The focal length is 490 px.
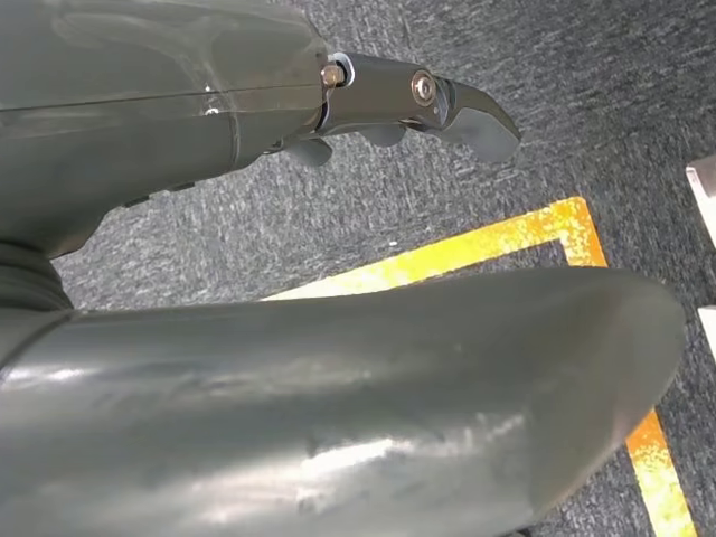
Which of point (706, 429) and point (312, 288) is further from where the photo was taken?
point (312, 288)

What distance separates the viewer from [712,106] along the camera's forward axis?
1.932 ft

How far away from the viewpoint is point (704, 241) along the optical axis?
586 millimetres

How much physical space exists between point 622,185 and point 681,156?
0.077 metres

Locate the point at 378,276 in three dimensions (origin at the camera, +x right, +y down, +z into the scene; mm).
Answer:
(33, 13, 753)

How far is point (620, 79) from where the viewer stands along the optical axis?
2.074ft

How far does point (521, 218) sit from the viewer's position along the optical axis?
0.676m

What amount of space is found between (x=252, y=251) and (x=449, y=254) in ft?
1.124

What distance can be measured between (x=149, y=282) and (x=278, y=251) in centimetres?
28.5

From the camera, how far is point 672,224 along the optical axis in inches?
23.63

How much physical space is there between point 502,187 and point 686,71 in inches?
10.65

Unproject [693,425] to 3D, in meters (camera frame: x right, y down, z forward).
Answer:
(0.420, 0.197, 0.581)

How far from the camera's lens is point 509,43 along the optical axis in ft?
2.269

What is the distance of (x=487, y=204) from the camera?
2.280ft

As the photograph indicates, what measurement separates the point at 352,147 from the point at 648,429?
580mm

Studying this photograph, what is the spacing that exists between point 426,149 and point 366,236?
0.162 metres

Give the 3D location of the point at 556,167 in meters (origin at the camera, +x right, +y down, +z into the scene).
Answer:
(0.275, -0.140, 0.660)

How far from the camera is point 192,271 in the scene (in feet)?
2.927

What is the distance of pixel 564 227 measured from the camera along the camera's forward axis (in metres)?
0.653
